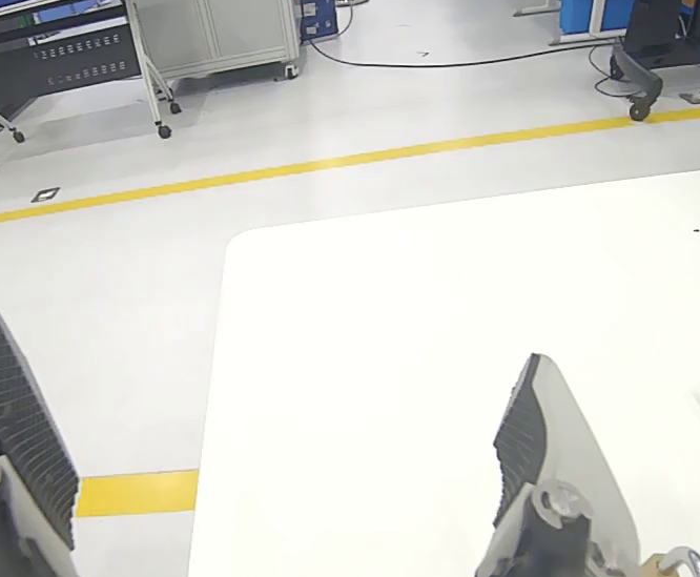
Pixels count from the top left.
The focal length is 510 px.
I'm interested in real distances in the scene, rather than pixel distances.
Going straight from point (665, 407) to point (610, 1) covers 2.96 meters.
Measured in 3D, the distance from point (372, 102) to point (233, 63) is 1.00 meters.
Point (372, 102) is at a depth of 2.61 meters.
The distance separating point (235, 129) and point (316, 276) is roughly 2.31 meters.
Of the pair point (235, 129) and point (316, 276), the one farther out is point (235, 129).
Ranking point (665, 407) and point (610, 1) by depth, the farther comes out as point (610, 1).
